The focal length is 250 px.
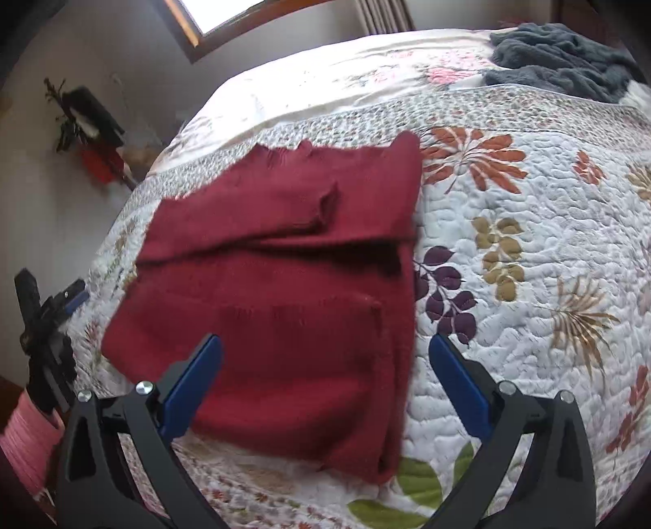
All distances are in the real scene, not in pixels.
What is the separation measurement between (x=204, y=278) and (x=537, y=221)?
409 mm

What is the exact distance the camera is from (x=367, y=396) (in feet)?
0.572

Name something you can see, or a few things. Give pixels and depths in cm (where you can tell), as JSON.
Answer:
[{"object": "red sweater", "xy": [284, 293], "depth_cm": 26.0}, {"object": "sleeve", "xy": [260, 212], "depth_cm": 32.5}, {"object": "grey garment", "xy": [561, 61]}]

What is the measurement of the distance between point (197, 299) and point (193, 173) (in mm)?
454

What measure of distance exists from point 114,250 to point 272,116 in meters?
0.592

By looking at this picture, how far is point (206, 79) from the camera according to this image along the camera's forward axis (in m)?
1.516

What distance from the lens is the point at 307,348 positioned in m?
0.220

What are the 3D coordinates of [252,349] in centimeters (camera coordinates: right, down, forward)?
(-7.6, 8.3, 23.7)

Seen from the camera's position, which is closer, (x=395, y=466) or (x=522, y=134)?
(x=395, y=466)

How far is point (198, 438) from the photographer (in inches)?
7.94

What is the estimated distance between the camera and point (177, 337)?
27.3 cm

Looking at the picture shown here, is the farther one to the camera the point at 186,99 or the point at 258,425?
the point at 186,99

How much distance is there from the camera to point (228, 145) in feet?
1.940

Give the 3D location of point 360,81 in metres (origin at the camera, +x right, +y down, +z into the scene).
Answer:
(0.092, -0.521, 0.554)

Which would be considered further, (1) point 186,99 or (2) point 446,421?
(1) point 186,99

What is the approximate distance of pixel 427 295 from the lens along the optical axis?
193 mm

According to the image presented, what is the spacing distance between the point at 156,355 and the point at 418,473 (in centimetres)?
33.9

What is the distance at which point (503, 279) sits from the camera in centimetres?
18.1
